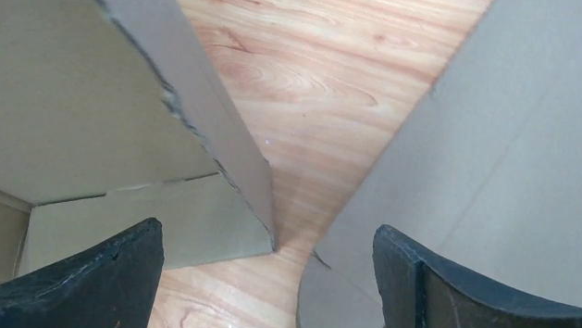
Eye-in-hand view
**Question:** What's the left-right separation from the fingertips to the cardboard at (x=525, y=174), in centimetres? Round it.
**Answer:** Just about 15 cm to the right.

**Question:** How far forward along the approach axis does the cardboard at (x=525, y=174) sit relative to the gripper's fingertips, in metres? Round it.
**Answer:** About 0.07 m, forward only.

